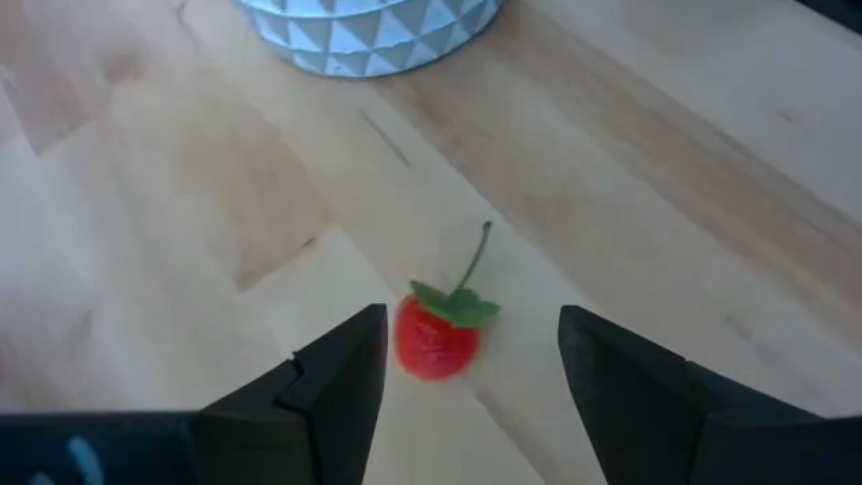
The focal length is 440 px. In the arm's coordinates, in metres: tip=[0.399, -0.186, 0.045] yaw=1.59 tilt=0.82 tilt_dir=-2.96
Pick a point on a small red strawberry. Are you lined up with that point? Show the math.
Small red strawberry: pixel (434, 342)
Going straight down, the gripper lands at: (483, 350)
Gap right in the picture ≈ -0.014 m
Gap up in the picture ≈ 0.000 m
Picture right, in the arm's axes = (cos(yaw), sin(yaw)) = (cos(1.59), sin(1.59)) = (-0.019, 1.000)
Picture up, in the arm's axes = (-sin(yaw), cos(yaw)) = (-1.000, -0.019)
Move = gap right * picture right + gap up * picture up = -0.014 * (-0.019, 1.000) + 0.000 * (-1.000, -0.019) = (0.000, -0.014) m
Target = tip + move = (0.399, -0.186) + (0.000, -0.014) = (0.399, -0.200) m
Length of the move = sqrt(0.000^2 + (-0.014)^2) = 0.014 m
Lined up (within 0.02 m)? 0.014 < 0.02, so yes
